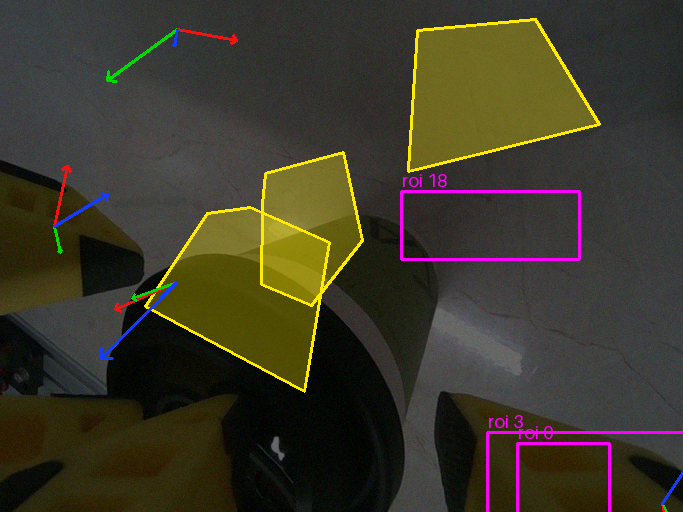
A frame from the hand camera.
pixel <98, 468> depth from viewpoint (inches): 2.5
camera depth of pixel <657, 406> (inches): 6.8
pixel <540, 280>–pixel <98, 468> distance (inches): 6.6
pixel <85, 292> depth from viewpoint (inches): 6.0
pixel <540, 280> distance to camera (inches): 6.9
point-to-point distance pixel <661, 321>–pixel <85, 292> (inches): 8.6
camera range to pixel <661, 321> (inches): 6.4
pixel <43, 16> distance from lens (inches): 9.7
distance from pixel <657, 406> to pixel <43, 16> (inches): 14.9
